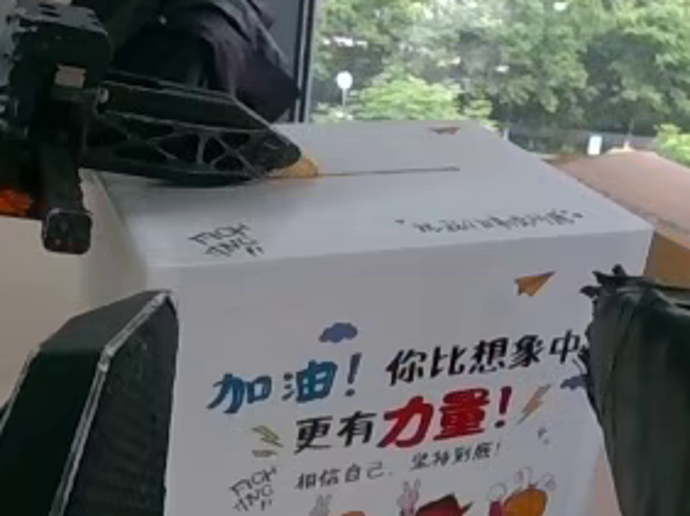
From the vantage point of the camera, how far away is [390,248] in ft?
0.92

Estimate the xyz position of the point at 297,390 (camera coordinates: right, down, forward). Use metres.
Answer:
(-0.014, 0.039, 0.285)

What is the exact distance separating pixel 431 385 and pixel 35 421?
241 millimetres

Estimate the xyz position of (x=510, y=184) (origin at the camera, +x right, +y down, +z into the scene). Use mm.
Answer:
(58, -26, 343)

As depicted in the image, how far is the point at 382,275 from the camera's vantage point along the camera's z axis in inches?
11.06

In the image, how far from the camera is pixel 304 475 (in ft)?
0.98

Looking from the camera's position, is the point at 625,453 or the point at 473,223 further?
the point at 473,223

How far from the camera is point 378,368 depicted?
29.4 centimetres

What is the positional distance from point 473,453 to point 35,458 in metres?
0.27

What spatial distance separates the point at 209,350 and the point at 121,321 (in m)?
0.18

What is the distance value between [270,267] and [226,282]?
0.50 inches

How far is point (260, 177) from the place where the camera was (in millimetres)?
311

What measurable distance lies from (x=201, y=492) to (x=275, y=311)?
0.06 m

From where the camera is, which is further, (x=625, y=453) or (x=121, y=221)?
(x=121, y=221)

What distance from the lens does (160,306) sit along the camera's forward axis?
95 mm

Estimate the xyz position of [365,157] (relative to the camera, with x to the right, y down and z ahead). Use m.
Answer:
(0.007, -0.037, 0.353)

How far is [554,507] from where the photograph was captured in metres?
0.35

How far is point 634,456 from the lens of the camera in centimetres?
8.9

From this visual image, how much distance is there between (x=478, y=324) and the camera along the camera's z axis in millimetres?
302
